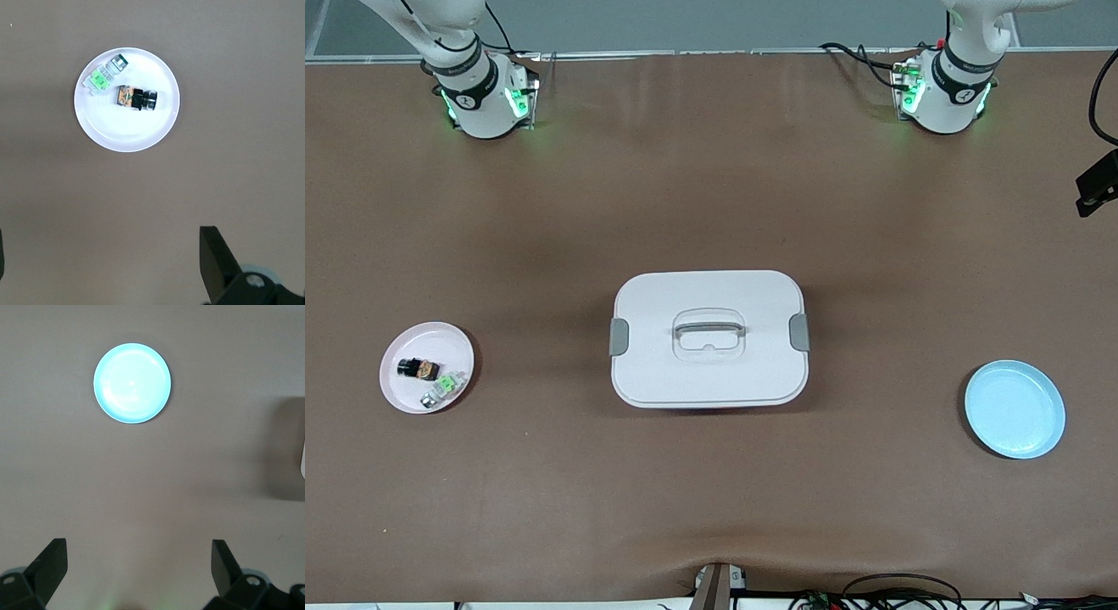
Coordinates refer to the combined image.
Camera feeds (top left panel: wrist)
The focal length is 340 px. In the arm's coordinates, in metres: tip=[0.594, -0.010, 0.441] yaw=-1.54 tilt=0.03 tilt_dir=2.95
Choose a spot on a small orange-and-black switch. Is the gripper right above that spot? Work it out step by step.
Small orange-and-black switch: at (136, 98)
Going straight down, the gripper lands at: (116, 109)
Error right in the image ≈ 0.036 m
Error up in the image ≈ 0.022 m
Image right, in the arm's axes = (cos(yaw), sin(yaw)) = (cos(-1.54), sin(-1.54)) = (0.031, -1.000)
Image up, in the arm's axes = (-sin(yaw), cos(yaw)) = (1.000, 0.031)
Move = error right × image right + error up × image up = 0.036 × (0.031, -1.000) + 0.022 × (1.000, 0.031) = (0.023, -0.035) m
Goal = tip + move = (0.594, -0.010) + (0.023, -0.035) = (0.617, -0.045) m
Length of the move = √(0.023² + (-0.035)²) = 0.042 m
Lined up (within 0.02 m)? 0.042 ≥ 0.02, so no
